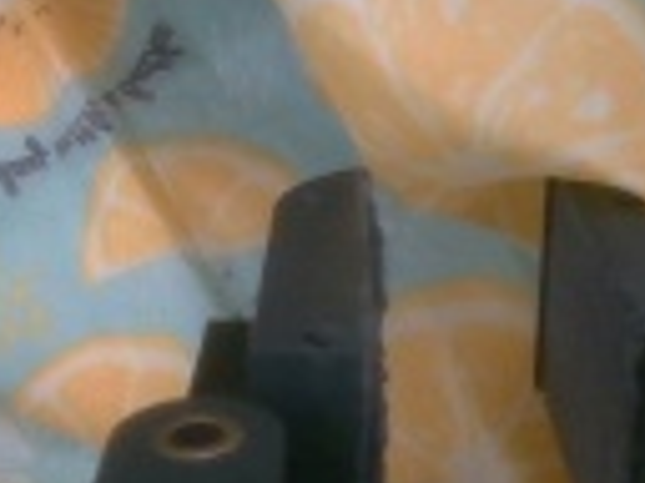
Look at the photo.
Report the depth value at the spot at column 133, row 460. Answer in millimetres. I'd say 66 millimetres.
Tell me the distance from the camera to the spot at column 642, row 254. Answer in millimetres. 86 millimetres from the camera.
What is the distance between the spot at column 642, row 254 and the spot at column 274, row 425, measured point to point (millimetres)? Around 34 millimetres, point to point.
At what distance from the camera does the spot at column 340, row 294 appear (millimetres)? Somewhere near 83 millimetres.
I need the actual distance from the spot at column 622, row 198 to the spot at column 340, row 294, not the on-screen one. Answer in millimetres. 29 millimetres
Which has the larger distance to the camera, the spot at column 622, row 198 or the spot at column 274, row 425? It would be the spot at column 622, row 198.
